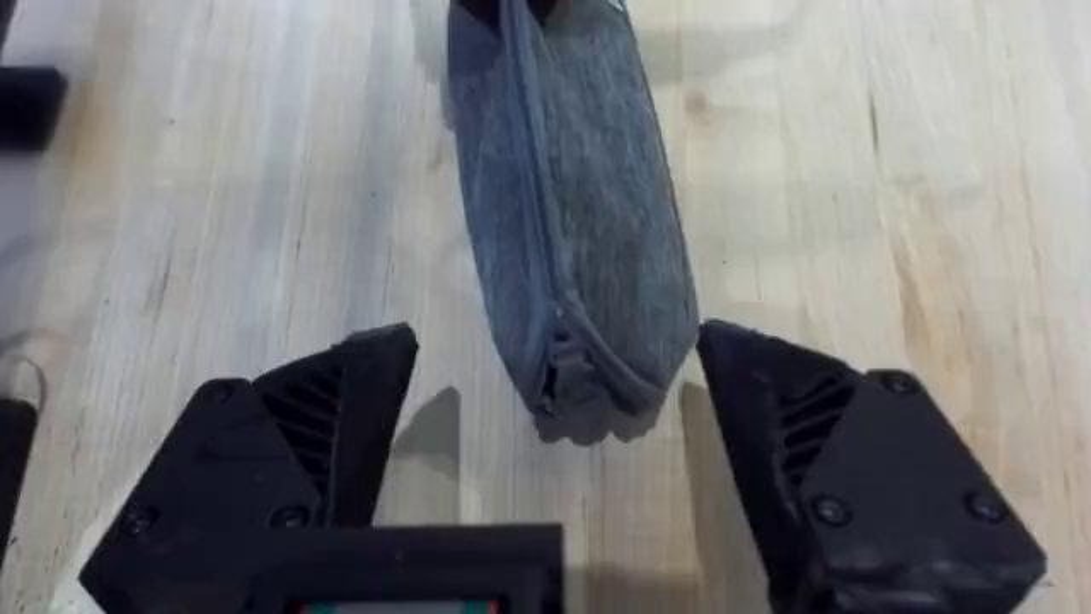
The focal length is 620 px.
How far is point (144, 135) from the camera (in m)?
0.31
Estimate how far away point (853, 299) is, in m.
0.28
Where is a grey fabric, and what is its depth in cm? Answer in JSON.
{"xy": [563, 159], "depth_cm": 21.4}
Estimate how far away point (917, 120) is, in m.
0.30
